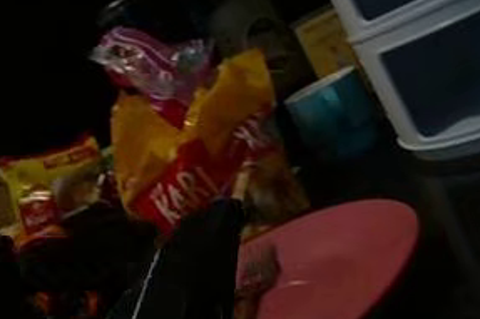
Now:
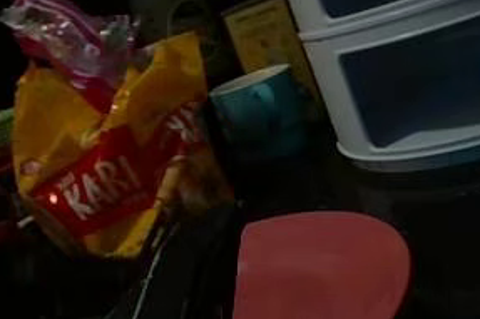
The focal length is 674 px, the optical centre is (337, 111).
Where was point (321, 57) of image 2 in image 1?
[367, 58]
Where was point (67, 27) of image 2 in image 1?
[142, 58]
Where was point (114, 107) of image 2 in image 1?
[187, 124]
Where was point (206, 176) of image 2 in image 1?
[276, 177]
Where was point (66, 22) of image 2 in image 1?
[141, 54]
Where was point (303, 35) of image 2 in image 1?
[350, 39]
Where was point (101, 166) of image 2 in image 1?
[181, 176]
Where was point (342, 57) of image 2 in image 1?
[382, 56]
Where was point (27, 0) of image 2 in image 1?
[110, 39]
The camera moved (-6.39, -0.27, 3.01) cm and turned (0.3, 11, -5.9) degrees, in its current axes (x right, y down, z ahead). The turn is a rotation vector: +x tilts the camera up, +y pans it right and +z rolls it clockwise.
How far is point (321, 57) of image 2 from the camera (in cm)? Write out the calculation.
Match in image 1: (367, 58)
Lens distortion: small
Corrected for the turn = (367, 58) rotated by (-0.3, -11, 5.9) degrees = (242, 58)
Shift in x = 242 − 321 = -79 px
Pixels from centre = 242 − 337 = -95 px
Depth = (focal length × move right − pixels from centre × move ahead) / shift = (674 × (-6.39) − (-95) × 3.01) / (-79) = (-4306.86 − (-285.95)) / (-79) = -4020.91 / (-79) = 50.9 cm
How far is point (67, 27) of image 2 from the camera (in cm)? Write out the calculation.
Match in image 1: (142, 58)
Lens distortion: small
Corrected for the turn = (142, 58) rotated by (-0.3, -11, 5.9) degrees = (-1, 29)
Shift in x = -1 − 67 = -68 px
Pixels from centre = -1 − 337 = -338 px
Depth = (focal length × move right − pixels from centre × move ahead) / shift = (674 × (-6.39) − (-338) × 3.01) / (-68) = (-4306.86 − (-1017.38)) / (-68) = -3289.48 / (-68) = 48.4 cm
